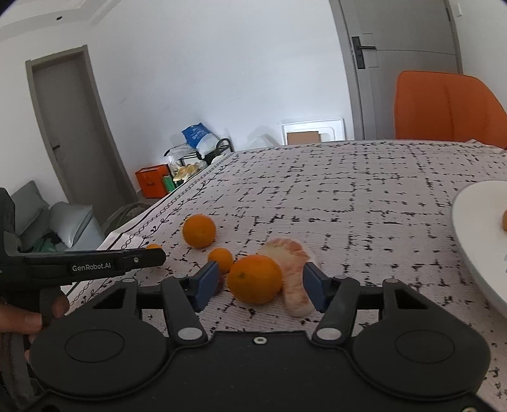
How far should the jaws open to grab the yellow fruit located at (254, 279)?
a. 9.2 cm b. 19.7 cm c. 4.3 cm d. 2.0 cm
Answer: c.
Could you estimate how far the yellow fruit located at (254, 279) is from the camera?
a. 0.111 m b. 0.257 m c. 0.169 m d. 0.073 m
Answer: c.
